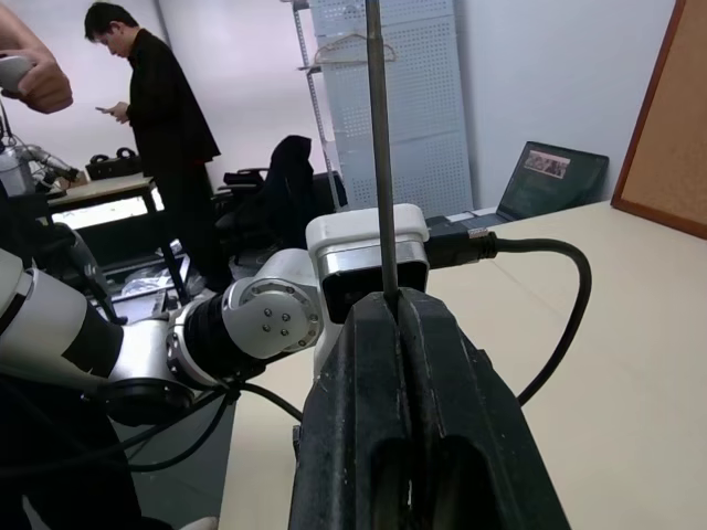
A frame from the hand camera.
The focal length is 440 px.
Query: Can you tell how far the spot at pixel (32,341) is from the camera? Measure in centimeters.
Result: Around 26.8 cm.
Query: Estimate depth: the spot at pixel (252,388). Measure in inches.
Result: Roughly 13.3 in.
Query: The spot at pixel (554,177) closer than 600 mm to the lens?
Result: nope
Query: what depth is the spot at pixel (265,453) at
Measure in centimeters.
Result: It's 38.6 cm away.
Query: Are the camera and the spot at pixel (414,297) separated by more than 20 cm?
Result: nope
